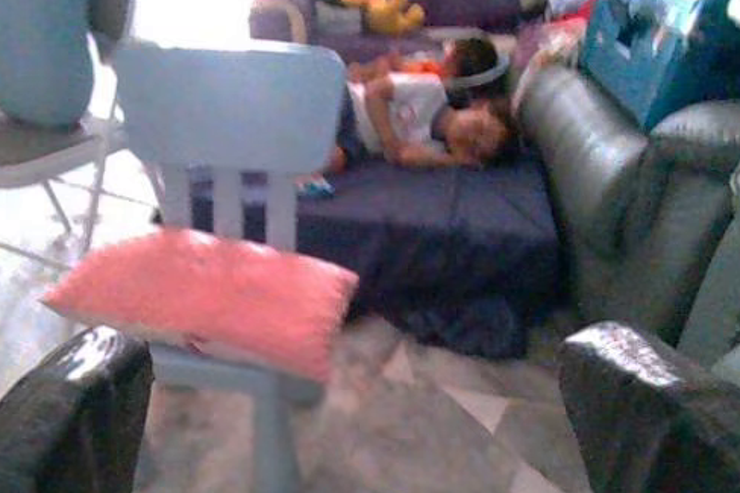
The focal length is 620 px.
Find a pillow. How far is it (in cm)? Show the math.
Position in the image: (194, 290)
Opposite edges: (84, 260), (339, 326)
Apparent span = √((339 − 84)² + (326 − 260)²) = 263 px
Physical span ≈ 40.2 cm
Depth = focal length × physical span / apparent span = 620 × 40.2 / 263 = 94.8 cm
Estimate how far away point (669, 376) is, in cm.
7.7
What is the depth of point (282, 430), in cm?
90.9
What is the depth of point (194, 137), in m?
0.96
